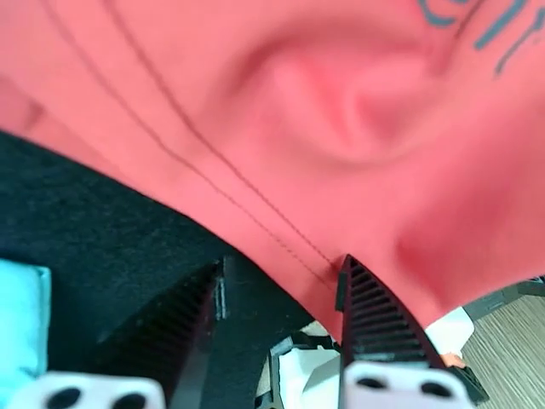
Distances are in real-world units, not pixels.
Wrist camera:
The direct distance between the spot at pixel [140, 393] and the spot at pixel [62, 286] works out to 3.3 inches.
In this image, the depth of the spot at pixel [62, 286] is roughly 5.5 inches.
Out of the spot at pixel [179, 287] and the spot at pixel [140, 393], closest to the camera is the spot at pixel [140, 393].
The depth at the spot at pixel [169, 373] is 3.2 inches.
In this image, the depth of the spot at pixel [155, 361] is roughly 3.3 inches.
